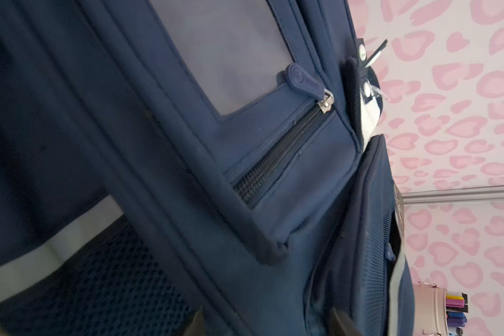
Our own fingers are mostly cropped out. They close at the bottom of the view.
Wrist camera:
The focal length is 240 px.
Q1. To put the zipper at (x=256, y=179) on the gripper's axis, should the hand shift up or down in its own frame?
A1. up

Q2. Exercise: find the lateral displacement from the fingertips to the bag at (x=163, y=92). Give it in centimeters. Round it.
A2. 3 left

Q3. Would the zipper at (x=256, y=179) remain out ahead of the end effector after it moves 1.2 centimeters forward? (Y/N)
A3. Y

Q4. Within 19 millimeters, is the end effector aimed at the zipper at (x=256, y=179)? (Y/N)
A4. N

